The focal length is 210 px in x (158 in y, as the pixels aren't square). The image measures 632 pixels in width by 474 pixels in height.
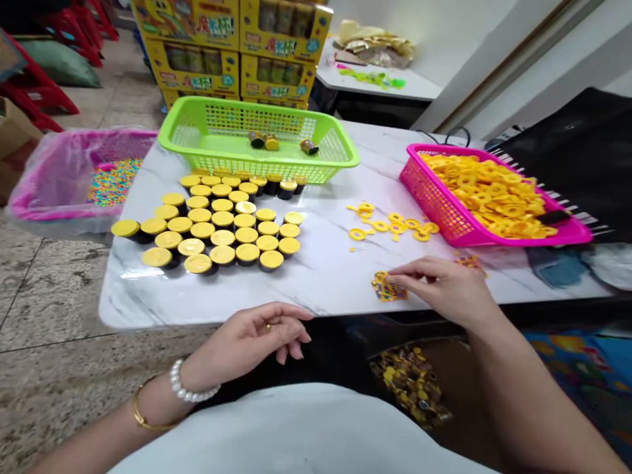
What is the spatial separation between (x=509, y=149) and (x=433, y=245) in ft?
1.328

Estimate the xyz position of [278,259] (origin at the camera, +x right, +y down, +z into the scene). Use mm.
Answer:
(-53, 40, 275)

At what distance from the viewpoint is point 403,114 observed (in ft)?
5.666

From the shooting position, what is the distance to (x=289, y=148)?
0.500 m

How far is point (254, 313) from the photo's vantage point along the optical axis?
22.3cm

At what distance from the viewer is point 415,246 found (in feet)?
1.408

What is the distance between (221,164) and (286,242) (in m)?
0.224

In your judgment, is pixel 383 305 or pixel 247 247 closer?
pixel 247 247

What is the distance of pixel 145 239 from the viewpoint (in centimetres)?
26.6

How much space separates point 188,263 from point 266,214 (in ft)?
0.471

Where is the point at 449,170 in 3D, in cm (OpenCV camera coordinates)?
(28.7, -19.5, 50.2)

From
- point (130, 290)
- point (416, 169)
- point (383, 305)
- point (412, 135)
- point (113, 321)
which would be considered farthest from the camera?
point (412, 135)

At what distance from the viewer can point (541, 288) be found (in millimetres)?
472

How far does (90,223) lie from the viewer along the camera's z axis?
0.295 metres

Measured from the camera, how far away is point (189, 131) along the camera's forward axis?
0.399m

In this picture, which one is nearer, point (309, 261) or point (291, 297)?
point (291, 297)

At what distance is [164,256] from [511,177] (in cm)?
69.3

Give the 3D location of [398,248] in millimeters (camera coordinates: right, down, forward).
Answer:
(151, 28, 413)

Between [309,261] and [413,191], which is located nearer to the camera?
[309,261]

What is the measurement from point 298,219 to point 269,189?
0.401 ft

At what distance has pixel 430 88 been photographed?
1119mm

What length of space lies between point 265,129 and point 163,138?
0.260 m

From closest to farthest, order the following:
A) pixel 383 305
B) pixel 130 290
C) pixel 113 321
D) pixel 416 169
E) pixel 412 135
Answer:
pixel 113 321
pixel 130 290
pixel 383 305
pixel 416 169
pixel 412 135
